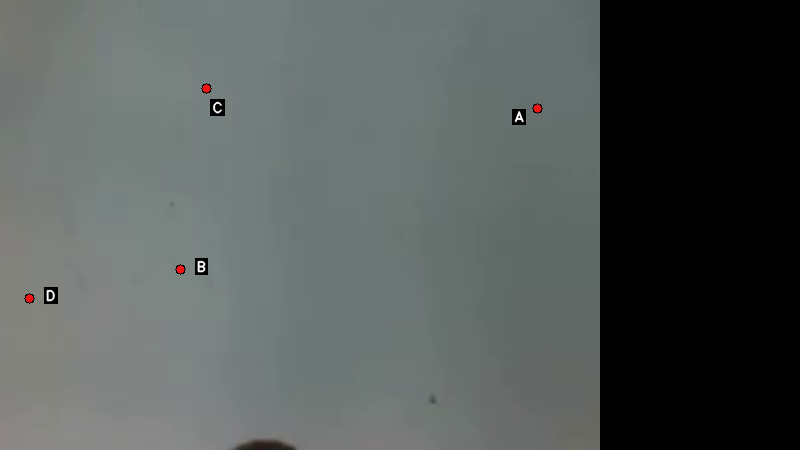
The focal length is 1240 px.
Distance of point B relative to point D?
Roughly 47 millimetres.

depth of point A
Around 386 millimetres.

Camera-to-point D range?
It's roughly 385 millimetres from the lens.

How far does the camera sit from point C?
400 millimetres, roughly.

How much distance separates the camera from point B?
383 millimetres.

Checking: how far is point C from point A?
approx 106 millimetres

